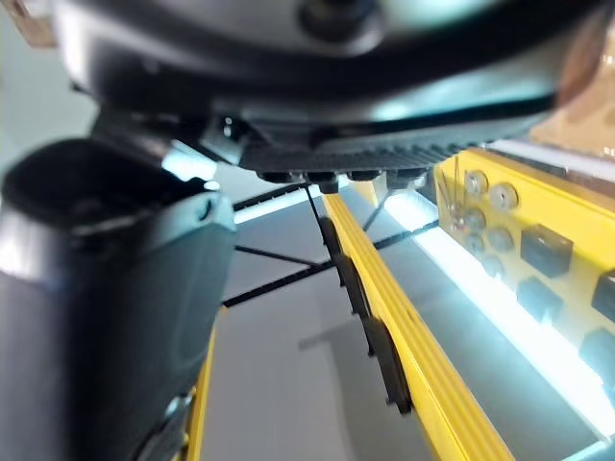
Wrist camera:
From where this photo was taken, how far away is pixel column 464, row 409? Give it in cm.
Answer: 39.5
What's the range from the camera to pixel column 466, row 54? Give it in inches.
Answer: 1.8
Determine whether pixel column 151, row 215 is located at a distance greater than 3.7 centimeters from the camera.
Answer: yes
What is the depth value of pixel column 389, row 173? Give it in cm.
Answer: 9.2
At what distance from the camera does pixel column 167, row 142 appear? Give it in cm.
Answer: 5.8
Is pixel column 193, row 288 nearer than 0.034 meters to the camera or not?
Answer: no
